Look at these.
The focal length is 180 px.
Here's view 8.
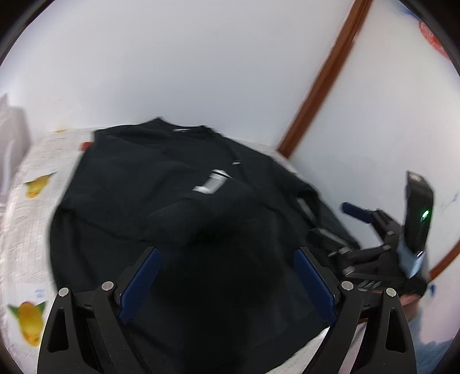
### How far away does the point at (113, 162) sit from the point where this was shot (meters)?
0.277

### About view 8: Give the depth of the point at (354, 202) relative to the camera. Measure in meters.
0.546

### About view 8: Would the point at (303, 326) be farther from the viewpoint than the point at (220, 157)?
no

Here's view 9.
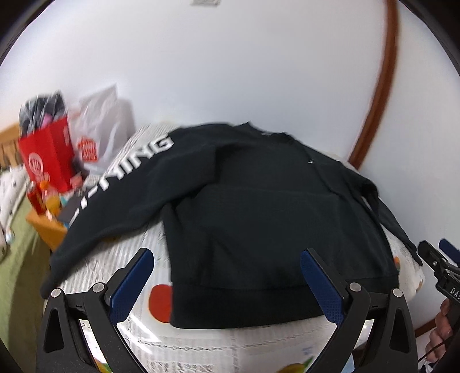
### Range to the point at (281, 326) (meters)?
0.168

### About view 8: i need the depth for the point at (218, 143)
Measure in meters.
0.518

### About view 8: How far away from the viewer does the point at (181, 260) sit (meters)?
0.216

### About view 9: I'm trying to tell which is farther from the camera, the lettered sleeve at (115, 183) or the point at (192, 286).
lettered sleeve at (115, 183)

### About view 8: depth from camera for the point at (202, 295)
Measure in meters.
0.193

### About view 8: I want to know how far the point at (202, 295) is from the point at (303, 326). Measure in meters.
0.173

